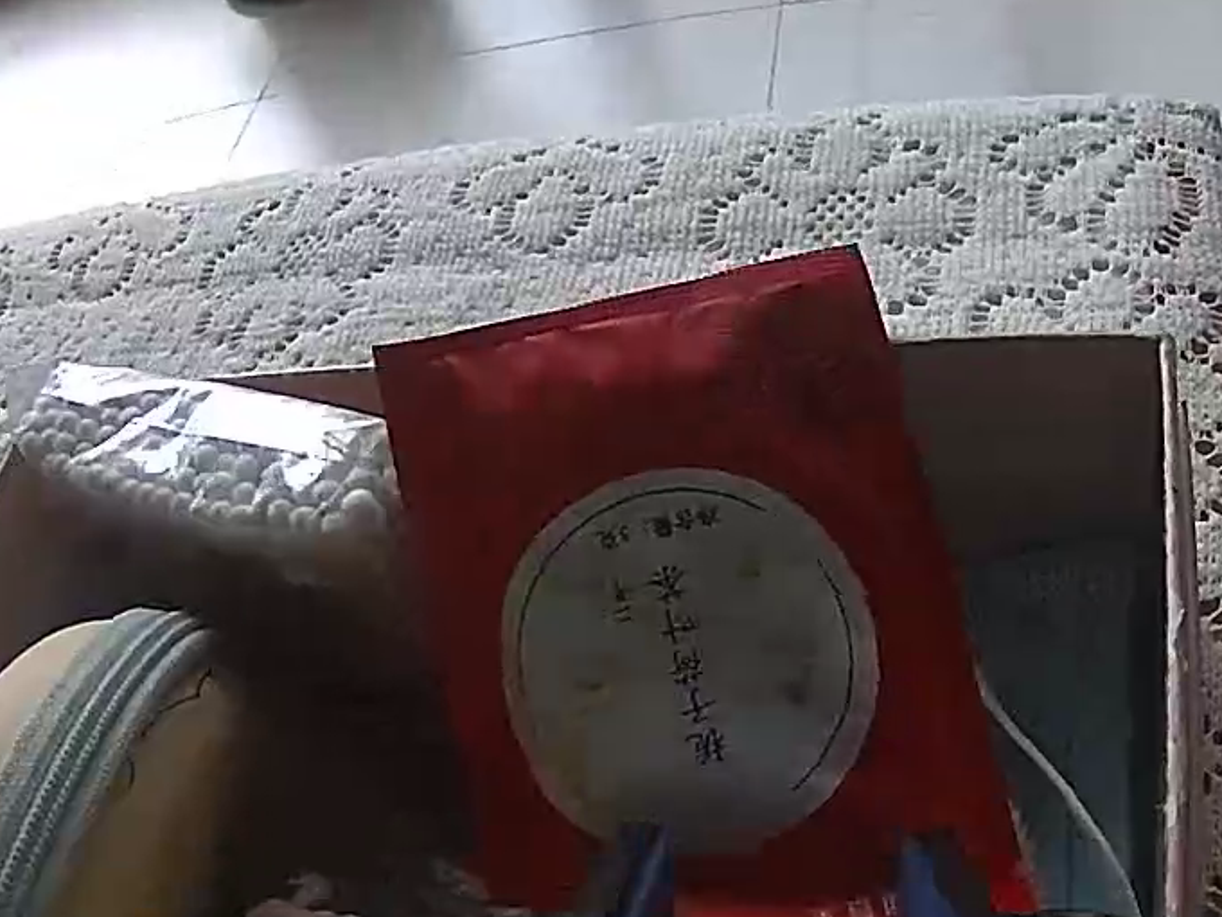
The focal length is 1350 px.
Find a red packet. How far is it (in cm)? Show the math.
Pixel: (674, 534)
Edges: (450, 706), (958, 594)
Apparent size = sqrt((958 - 450)**2 + (706 - 594)**2) = 520 px
Real size ~ 6.5 cm
Distance = focal length * real size / apparent size = 1350 * 6.5 / 520 = 16.9 cm
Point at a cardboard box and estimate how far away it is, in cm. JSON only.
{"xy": [1044, 437], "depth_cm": 17.8}
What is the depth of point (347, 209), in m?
0.327
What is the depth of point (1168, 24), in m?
1.127
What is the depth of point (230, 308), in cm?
31.8
